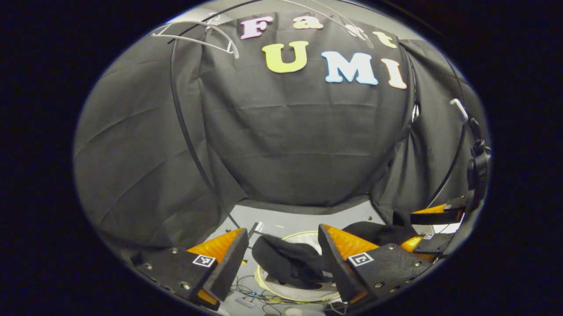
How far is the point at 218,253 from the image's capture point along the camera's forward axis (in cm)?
7.4

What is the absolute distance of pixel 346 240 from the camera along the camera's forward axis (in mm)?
95
